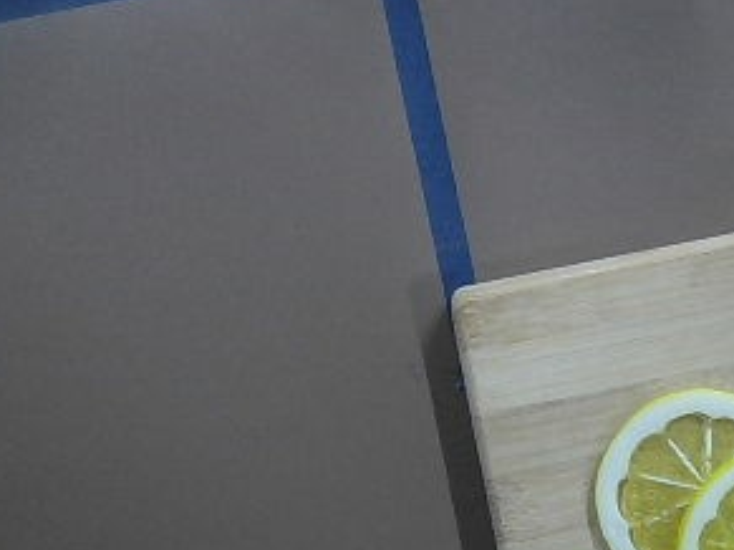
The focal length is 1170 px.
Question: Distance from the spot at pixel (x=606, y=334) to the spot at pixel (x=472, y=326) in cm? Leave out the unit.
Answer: 3.8

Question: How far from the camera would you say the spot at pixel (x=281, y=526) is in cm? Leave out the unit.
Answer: 35.4

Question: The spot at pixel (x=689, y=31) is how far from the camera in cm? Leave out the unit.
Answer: 33.8

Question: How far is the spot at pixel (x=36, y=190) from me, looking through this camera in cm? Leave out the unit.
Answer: 35.6

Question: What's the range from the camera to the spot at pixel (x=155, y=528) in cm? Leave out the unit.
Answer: 35.7

